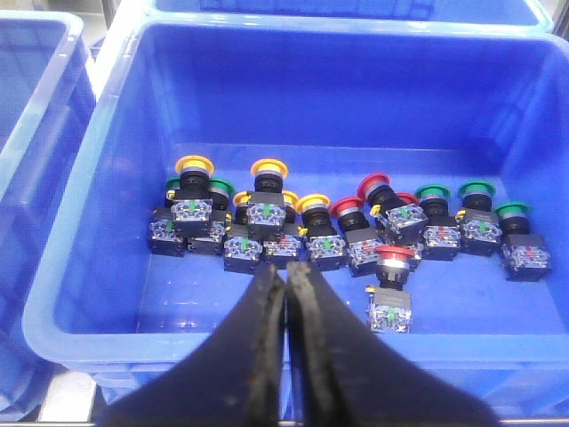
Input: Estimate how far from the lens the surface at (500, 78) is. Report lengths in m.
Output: The surface at (500, 78) sits about 0.474 meters away.
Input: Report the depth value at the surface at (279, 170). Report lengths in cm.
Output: 44.5 centimeters, roughly.
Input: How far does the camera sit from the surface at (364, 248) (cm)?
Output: It's about 42.9 centimeters away.
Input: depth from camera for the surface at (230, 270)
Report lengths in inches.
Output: The depth is 17.0 inches.
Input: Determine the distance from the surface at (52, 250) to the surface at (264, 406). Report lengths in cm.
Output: About 23.2 centimeters.
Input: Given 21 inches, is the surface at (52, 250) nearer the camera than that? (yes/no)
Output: yes
